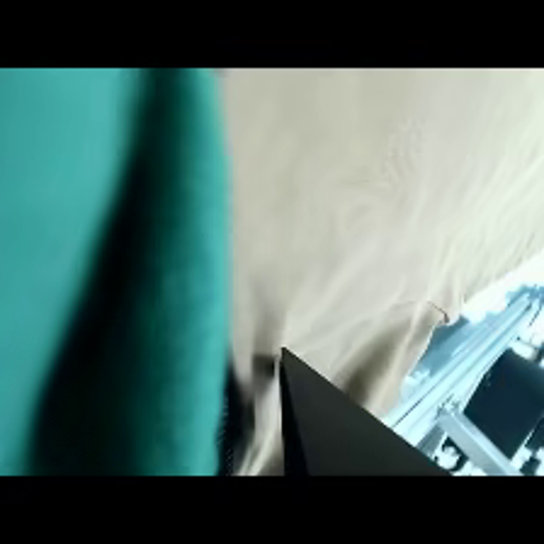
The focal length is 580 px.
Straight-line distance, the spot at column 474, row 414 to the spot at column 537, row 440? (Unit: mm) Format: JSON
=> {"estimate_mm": 69}
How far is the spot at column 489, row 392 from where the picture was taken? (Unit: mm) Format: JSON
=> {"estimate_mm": 659}
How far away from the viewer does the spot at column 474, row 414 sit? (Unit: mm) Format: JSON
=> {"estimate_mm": 665}
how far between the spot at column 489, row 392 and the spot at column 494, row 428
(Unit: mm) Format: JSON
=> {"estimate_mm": 40}
